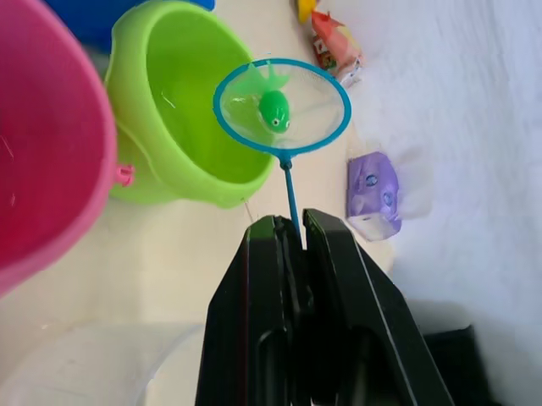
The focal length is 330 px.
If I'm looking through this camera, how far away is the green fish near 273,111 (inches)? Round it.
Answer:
It's about 7 inches away.
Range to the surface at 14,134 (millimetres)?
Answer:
Roughly 156 millimetres from the viewpoint.
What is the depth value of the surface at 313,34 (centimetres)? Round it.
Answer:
I'd say 61 centimetres.
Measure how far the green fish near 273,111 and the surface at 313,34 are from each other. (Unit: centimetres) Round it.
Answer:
The distance is about 51 centimetres.
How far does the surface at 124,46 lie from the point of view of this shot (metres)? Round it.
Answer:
It's about 0.16 metres away.
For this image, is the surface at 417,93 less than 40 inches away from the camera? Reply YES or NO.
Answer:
YES.
